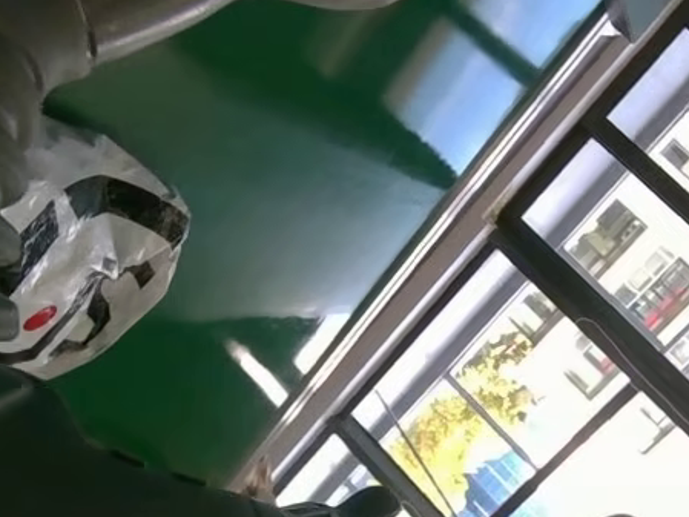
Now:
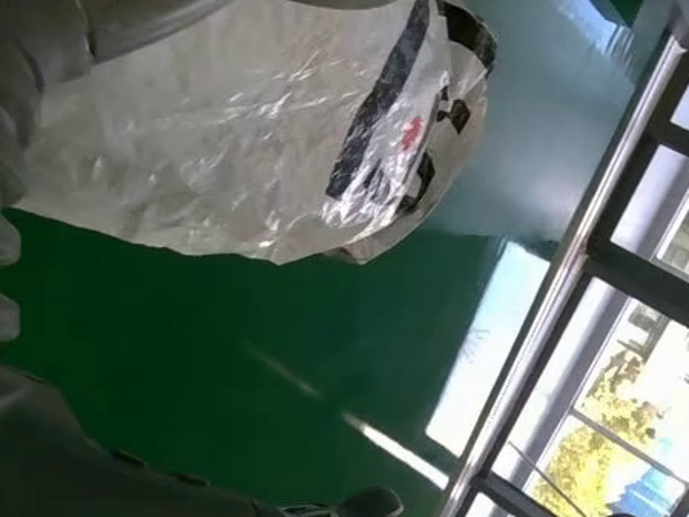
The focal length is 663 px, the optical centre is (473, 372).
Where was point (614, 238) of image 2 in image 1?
[526, 217]
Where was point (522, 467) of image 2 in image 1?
[384, 419]
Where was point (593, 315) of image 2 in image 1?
[490, 287]
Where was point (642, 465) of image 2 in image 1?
[503, 445]
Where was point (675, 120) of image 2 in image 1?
[612, 118]
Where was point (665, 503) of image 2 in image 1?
[515, 484]
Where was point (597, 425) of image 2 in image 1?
[470, 397]
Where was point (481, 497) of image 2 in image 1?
[334, 439]
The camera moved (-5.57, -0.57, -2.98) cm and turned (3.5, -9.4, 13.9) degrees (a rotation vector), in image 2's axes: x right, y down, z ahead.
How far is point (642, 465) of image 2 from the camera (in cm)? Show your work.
In image 1: (503, 445)
Lens distortion: small
Without the rotation = (503, 445) rotated by (-3.5, 9.4, -13.9) degrees = (636, 465)
Disparity in x = 636 - 642 = -6 px, too small to triangulate
Depth ~ 355.1 cm
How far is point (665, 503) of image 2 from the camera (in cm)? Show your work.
In image 1: (515, 484)
Lens distortion: small
Without the rotation = (515, 484) rotated by (-3.5, 9.4, -13.9) degrees = (659, 502)
Disparity in x = 659 - 665 = -6 px, too small to triangulate
Depth ~ 350.9 cm
